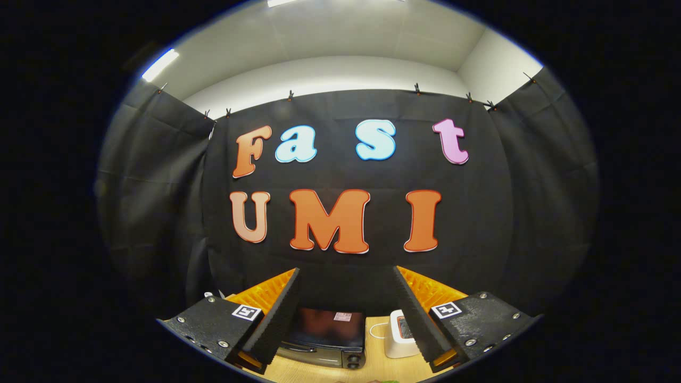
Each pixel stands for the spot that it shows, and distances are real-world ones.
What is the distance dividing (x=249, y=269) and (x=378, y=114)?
1.132m

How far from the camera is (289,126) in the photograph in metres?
0.803

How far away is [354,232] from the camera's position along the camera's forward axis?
0.663 meters

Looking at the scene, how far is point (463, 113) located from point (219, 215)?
5.005 ft

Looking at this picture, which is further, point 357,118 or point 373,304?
point 357,118

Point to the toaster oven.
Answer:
(324,340)

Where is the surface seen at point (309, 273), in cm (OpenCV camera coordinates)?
(-15.8, 37.0, 68.1)

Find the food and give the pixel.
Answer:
[389, 381]

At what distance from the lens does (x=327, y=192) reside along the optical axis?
2.323 feet

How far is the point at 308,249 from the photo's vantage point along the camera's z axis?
2.273 ft

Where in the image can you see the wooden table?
(372, 366)

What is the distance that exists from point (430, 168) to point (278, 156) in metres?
0.697

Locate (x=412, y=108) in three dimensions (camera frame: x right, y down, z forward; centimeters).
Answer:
(33.2, -51.3, 71.4)

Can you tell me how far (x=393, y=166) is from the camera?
68.0 cm

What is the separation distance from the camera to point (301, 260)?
0.695 metres

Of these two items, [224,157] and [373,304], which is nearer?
[373,304]

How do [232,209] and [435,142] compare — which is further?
[232,209]

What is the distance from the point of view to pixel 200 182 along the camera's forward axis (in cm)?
85.1

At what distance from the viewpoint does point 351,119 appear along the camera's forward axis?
74.8 centimetres

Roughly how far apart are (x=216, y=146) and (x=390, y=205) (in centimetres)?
115.9
